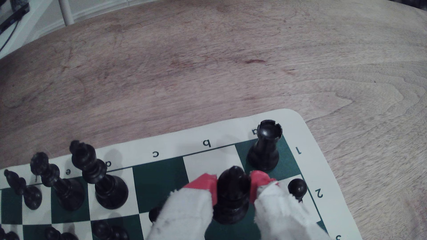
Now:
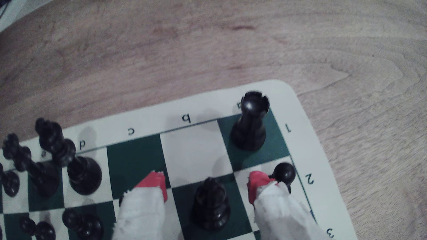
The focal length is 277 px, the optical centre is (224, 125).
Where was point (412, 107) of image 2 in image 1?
[411, 125]
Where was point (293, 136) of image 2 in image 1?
[303, 157]
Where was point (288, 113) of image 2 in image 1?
[298, 137]
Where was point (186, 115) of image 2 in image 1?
[206, 141]
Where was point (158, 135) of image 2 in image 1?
[181, 157]
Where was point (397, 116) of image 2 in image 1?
[397, 135]
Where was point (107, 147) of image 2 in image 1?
[133, 167]
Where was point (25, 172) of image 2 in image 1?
[49, 187]
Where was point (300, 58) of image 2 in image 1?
[307, 88]
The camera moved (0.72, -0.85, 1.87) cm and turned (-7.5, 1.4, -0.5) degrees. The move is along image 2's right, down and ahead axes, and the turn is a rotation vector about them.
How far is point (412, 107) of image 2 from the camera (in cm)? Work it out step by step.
Same point in image 1: (411, 125)
Lens distortion: too large to triangulate
Depth ≈ 19.4 cm
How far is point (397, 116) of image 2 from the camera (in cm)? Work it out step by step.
Same point in image 1: (397, 135)
Lens distortion: too large to triangulate
Depth ≈ 18.7 cm
